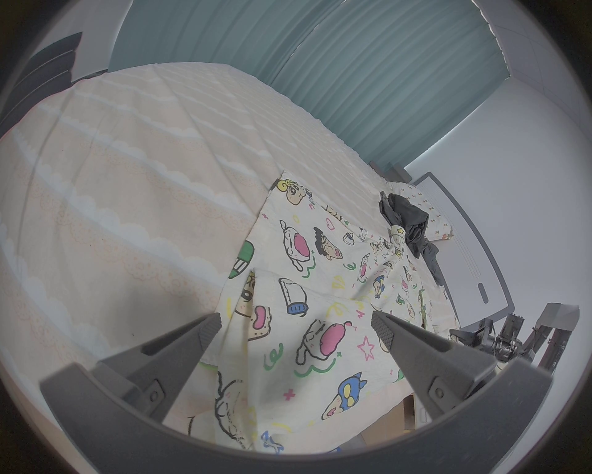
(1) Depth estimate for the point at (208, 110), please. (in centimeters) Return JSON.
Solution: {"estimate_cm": 23.5}
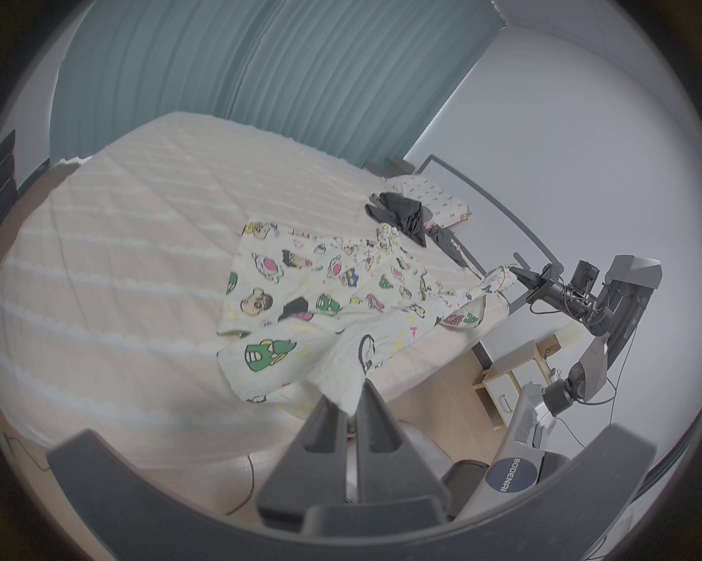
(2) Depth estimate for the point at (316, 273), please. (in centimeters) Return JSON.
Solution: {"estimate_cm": 33.1}
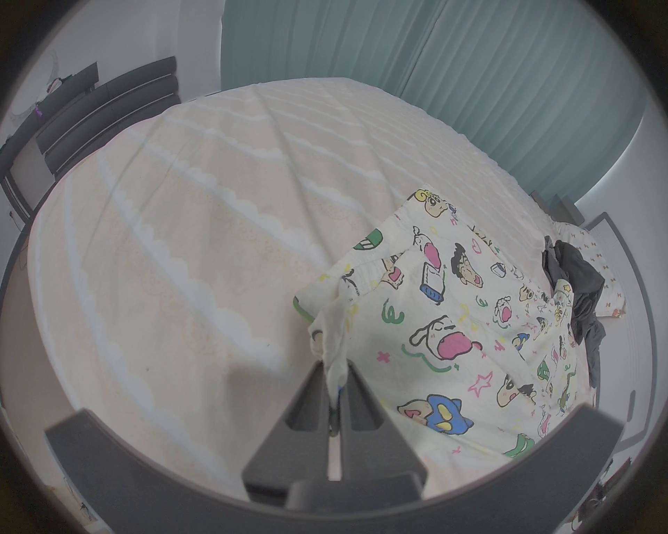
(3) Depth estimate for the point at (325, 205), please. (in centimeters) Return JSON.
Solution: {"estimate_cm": 16.7}
